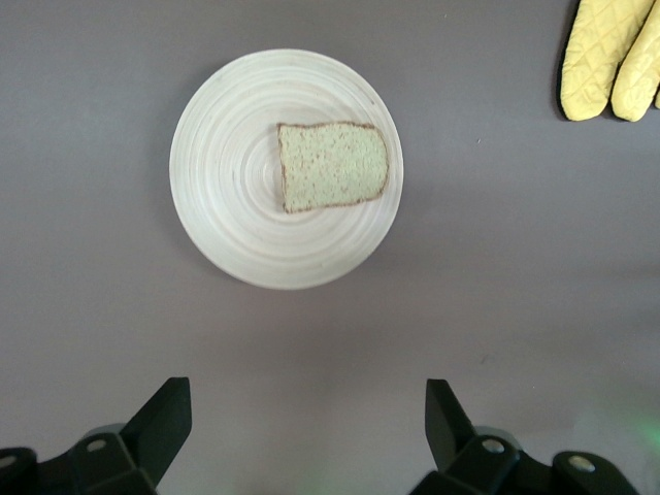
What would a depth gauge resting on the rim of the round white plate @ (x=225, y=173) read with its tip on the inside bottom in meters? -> 0.04
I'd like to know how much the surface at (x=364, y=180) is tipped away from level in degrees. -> 12
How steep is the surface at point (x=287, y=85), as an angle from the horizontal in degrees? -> 23
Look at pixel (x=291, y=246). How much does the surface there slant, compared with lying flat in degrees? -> 10
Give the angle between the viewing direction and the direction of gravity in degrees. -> 19
